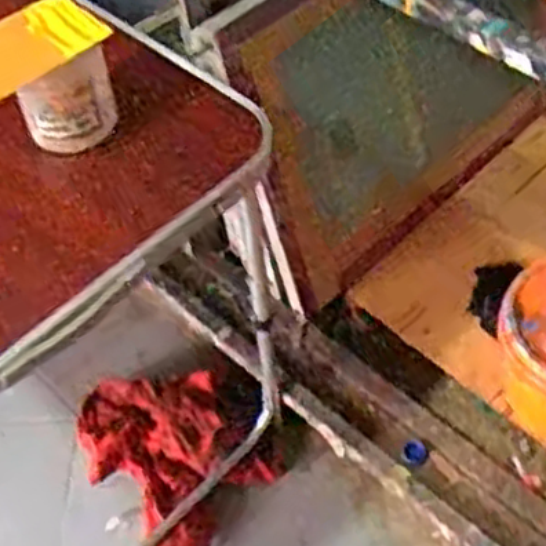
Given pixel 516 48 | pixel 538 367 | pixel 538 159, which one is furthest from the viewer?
pixel 538 159

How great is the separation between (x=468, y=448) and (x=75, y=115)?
738mm

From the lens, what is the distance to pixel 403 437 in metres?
1.372

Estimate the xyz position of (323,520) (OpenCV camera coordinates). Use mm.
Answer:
(71, 338, 1370)

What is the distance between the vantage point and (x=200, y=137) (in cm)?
106.3

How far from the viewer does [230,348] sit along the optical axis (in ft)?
4.946

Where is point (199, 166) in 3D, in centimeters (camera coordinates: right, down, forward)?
(-8.5, -12.4, 109.9)

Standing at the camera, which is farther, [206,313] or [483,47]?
[206,313]

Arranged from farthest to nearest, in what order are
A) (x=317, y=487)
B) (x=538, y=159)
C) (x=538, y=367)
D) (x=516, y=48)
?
(x=538, y=159)
(x=317, y=487)
(x=538, y=367)
(x=516, y=48)

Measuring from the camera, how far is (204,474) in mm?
1399

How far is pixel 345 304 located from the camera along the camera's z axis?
4.968 feet

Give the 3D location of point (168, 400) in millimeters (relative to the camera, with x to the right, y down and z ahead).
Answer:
(-149, 181, 1415)

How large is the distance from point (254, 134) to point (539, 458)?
2.070ft

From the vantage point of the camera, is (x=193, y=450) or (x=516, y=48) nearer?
(x=516, y=48)

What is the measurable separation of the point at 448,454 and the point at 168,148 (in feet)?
1.984

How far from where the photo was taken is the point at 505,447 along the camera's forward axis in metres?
1.356

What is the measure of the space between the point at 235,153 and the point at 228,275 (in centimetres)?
38.0

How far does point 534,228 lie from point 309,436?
0.537m

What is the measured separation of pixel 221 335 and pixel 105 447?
235 mm

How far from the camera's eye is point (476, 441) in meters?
1.358

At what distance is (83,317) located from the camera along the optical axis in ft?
2.863

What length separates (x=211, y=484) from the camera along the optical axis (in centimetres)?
139.7

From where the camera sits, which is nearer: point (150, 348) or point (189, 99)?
point (189, 99)
